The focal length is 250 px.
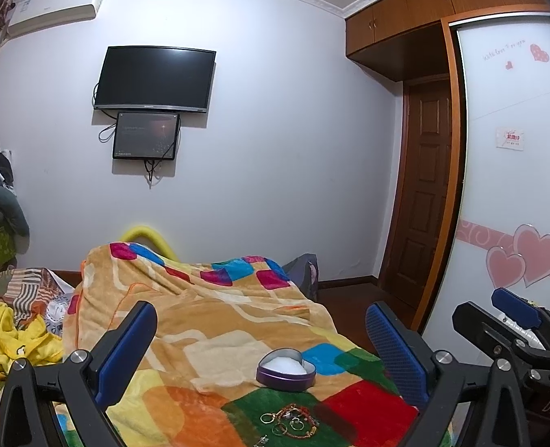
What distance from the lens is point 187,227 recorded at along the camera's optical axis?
1.55 m

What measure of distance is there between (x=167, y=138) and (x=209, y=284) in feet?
3.08

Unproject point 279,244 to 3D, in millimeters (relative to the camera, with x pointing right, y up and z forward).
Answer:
(36, -152, 1841)

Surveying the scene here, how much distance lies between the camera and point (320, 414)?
297 millimetres

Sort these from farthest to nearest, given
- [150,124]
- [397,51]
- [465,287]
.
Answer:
1. [397,51]
2. [150,124]
3. [465,287]

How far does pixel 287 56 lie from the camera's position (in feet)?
5.04

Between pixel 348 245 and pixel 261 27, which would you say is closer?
pixel 261 27

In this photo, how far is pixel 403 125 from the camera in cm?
197.8

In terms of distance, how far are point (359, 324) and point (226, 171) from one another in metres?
1.39

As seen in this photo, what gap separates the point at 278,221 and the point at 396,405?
1.54 metres

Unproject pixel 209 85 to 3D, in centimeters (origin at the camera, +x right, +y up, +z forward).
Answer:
(-38.8, 85.3, 133.0)

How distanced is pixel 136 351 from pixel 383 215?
94.73 inches

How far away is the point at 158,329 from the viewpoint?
0.46 meters

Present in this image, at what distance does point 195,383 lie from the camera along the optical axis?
1.097ft

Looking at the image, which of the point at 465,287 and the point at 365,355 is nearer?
the point at 365,355

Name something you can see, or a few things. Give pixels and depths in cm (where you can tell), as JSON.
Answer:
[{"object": "smaller screen", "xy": [146, 134], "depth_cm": 125.2}, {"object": "patchwork blanket", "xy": [219, 336], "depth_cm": 47.9}, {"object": "dark television", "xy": [155, 79], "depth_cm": 118.7}, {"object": "air conditioner", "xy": [53, 9]}, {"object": "wooden door", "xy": [425, 190], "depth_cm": 179.7}]

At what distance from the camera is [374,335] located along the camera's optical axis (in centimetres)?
10.4

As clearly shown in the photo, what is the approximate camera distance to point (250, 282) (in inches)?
36.29
